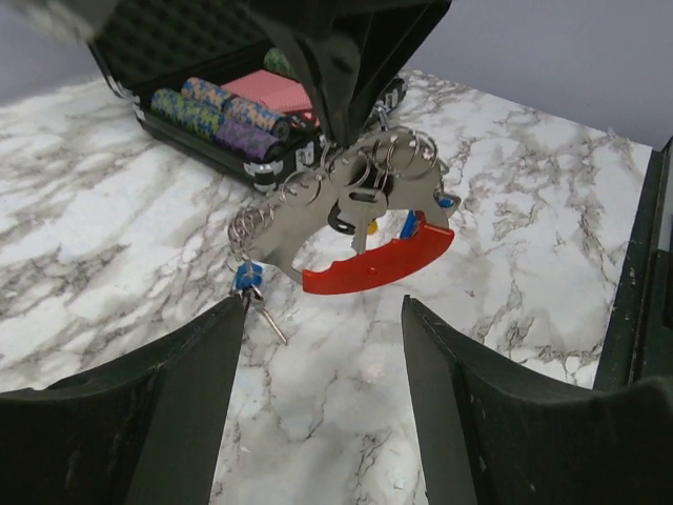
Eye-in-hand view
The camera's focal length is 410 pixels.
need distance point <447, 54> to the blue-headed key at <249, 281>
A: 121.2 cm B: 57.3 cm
B

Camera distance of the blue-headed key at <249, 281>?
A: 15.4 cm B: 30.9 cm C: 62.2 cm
B

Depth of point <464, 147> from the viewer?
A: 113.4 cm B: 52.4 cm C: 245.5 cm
B

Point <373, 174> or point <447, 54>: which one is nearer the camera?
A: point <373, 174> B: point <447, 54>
A

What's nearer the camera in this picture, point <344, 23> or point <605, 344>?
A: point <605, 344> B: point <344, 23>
B

